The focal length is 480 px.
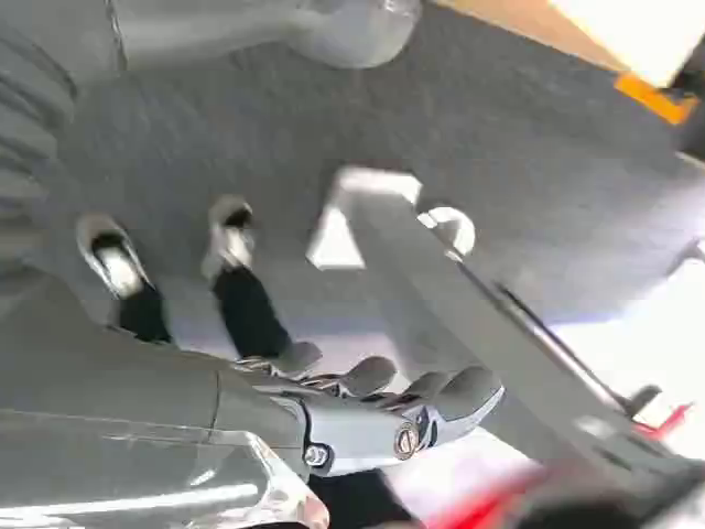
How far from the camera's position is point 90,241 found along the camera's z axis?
3.634 feet

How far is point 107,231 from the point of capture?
3.708 feet

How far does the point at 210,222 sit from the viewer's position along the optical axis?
4.271 feet

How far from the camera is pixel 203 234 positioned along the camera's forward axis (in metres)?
1.340

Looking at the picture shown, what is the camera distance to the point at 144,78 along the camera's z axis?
1.007 meters
